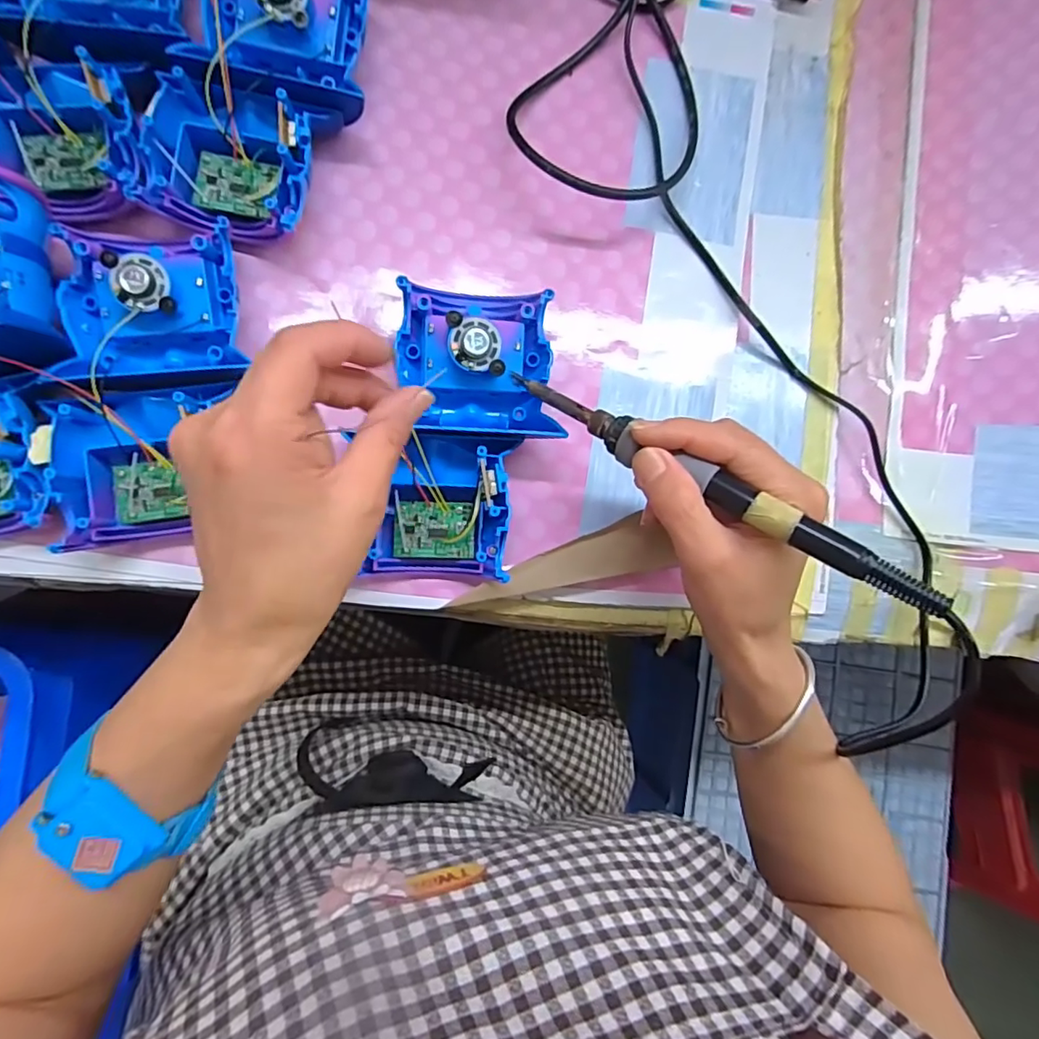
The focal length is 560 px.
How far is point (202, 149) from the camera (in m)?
0.28
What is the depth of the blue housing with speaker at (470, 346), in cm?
30.0
